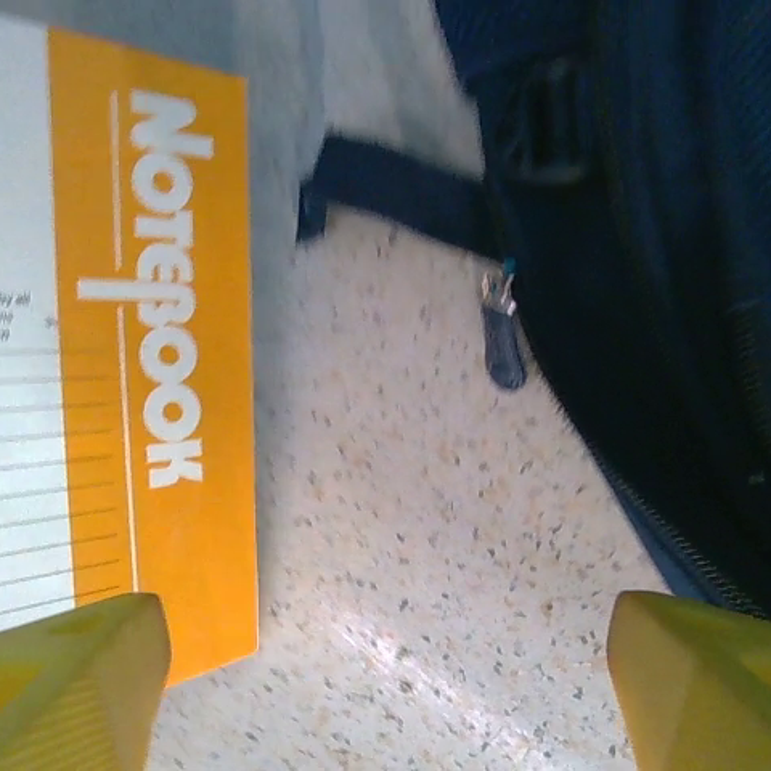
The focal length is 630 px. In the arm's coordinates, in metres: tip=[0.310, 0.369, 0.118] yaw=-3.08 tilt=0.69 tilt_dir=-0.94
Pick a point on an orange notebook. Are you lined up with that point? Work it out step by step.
Orange notebook: at (57, 277)
Going straight down, the gripper lands at: (533, 538)
Error right in the picture: about -0.114 m
Error up in the picture: about 0.076 m
Picture right, in the arm's axes = (cos(yaw), sin(yaw)) = (cos(-3.08), sin(-3.08)) = (-0.998, -0.062)
Picture up, in the arm's axes = (-sin(yaw), cos(yaw)) = (0.062, -0.998)
Move = error right * picture right + error up * picture up = -0.114 * (-0.998, -0.062) + 0.076 * (0.062, -0.998) = (0.118, -0.069) m
New position = tip + move = (0.310, 0.369) + (0.118, -0.069) = (0.428, 0.300) m
Distance to move = sqrt(0.118^2 + (-0.069)^2) = 0.137 m
Lined up (within 0.02 m)? 0.137 >= 0.02, so no
